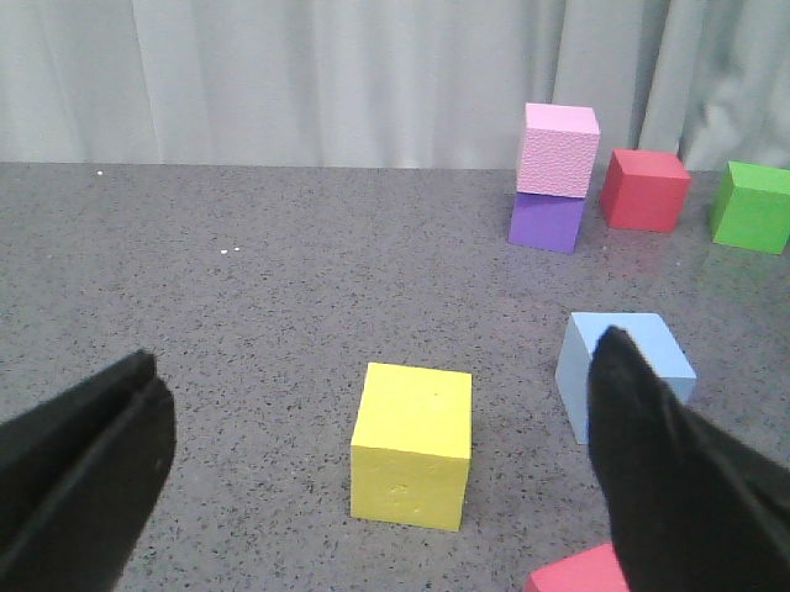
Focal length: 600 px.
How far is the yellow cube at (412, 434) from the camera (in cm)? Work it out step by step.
True size: about 8.2 cm
Edge pixels: (402, 521), (421, 368)
Size in pixels = sqrt((421 - 402)^2 + (521 - 368)^2) = 154 px
Distance from the camera = focal length * true size / size in pixels = 600 * 8.2 / 154 = 31.9 cm
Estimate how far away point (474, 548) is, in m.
0.32
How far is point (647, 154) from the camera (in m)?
0.61
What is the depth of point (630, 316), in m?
0.40
